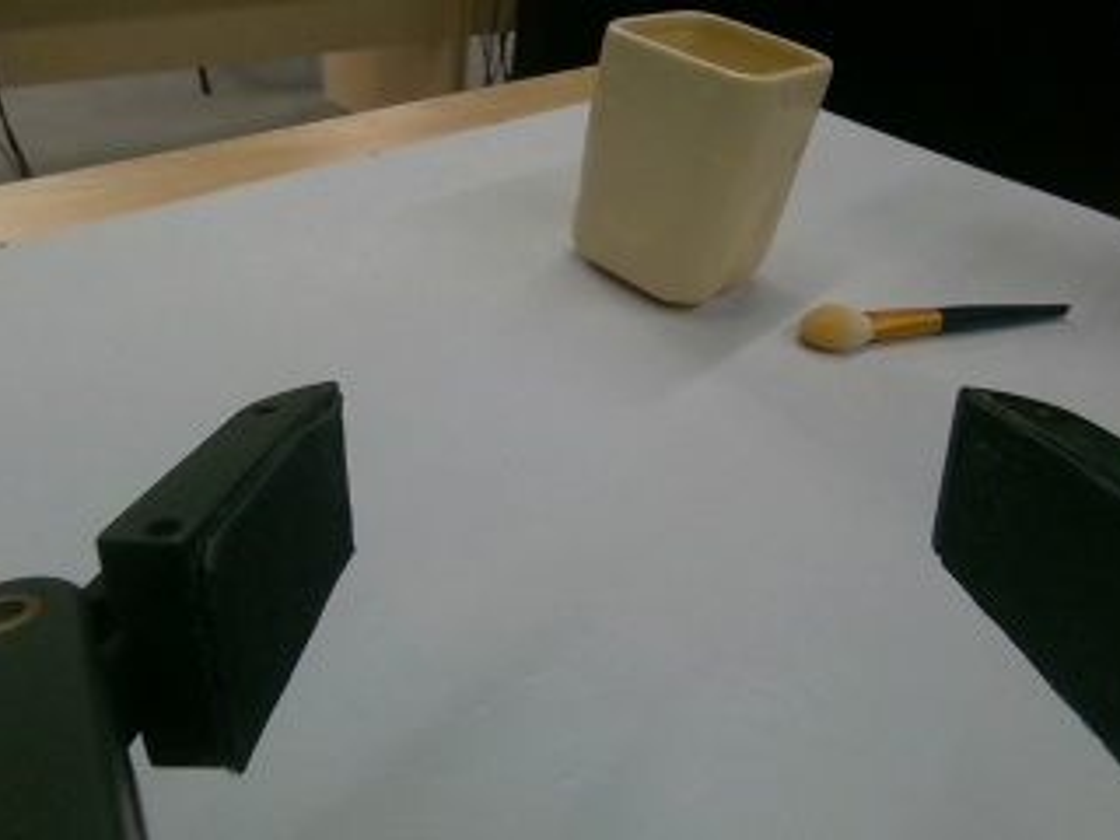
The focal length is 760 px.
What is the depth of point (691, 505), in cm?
27.2
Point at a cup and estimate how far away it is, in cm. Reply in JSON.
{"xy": [698, 148], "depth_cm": 31.3}
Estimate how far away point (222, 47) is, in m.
1.680
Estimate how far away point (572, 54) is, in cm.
150.8
